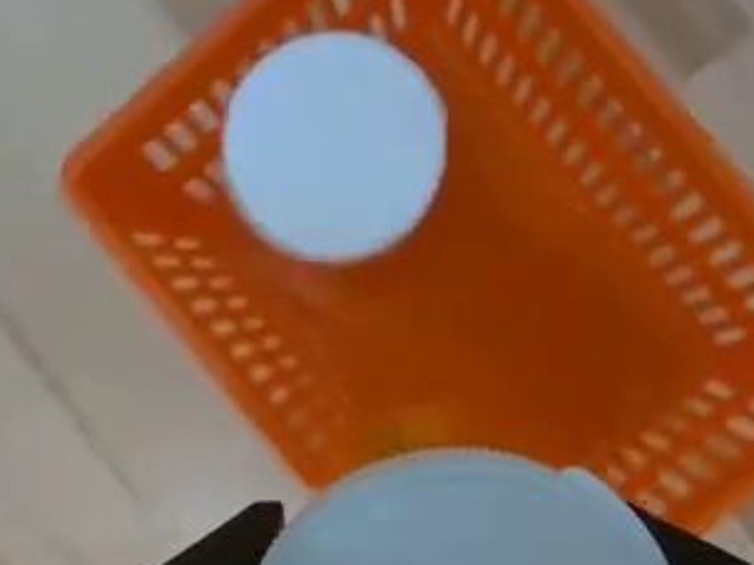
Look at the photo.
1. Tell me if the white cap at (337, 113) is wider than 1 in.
yes
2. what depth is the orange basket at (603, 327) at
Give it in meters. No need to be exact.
0.23 m
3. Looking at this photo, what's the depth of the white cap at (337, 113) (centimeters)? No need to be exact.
16 cm
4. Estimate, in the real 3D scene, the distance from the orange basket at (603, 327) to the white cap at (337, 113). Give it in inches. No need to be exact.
4 in
